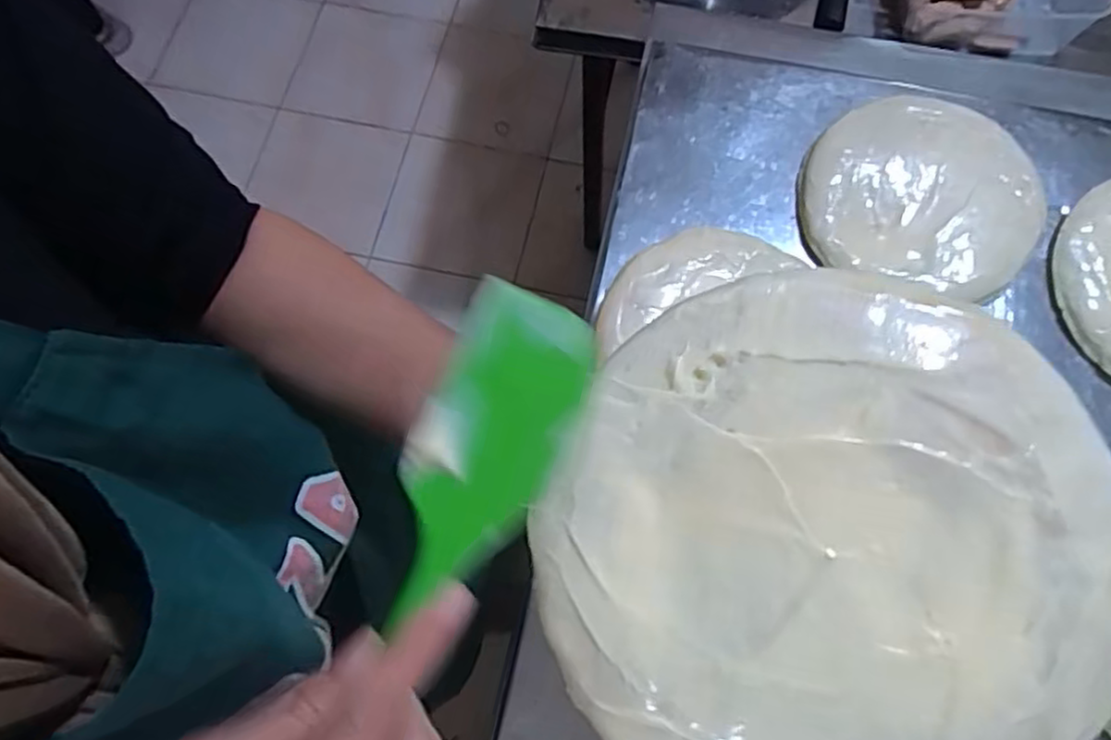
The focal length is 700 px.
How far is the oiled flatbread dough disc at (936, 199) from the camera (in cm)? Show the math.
Edges: (796, 204), (1047, 204)
True span ≈ 21.4 cm
Apparent span = 1047 - 796 = 251 px
Depth = focal length * true span / apparent span = 700 * 21.4 / 251 = 59.7 cm
